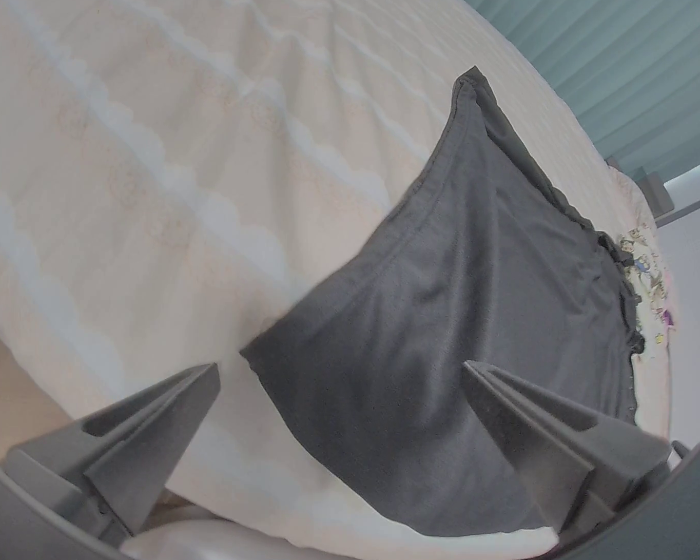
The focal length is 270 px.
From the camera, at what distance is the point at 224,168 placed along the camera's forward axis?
0.115 metres

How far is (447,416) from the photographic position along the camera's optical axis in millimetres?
133

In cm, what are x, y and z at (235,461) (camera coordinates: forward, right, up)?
(9.2, -4.4, -7.4)

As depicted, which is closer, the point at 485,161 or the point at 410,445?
the point at 410,445

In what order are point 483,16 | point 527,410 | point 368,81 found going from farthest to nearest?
point 483,16 → point 368,81 → point 527,410

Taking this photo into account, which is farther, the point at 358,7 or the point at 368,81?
the point at 358,7

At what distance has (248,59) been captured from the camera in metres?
0.134

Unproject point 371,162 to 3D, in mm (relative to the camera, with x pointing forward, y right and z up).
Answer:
(161, 15, 75)

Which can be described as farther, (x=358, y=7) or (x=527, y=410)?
(x=358, y=7)

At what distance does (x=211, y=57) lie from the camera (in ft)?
0.400

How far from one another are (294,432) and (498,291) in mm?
165

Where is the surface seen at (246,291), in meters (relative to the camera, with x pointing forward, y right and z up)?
(0.109, -0.044, -0.006)

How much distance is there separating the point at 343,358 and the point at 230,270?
6.2cm

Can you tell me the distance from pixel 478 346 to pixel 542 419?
0.103m

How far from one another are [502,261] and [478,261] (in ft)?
0.125

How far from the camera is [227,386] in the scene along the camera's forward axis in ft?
0.321

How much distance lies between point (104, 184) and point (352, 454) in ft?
0.532

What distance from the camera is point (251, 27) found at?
141mm

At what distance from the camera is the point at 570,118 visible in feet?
2.407

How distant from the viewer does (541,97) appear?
553mm

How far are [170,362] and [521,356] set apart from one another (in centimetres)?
22.2

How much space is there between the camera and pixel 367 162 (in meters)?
0.159

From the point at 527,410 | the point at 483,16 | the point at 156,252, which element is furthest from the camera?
the point at 483,16
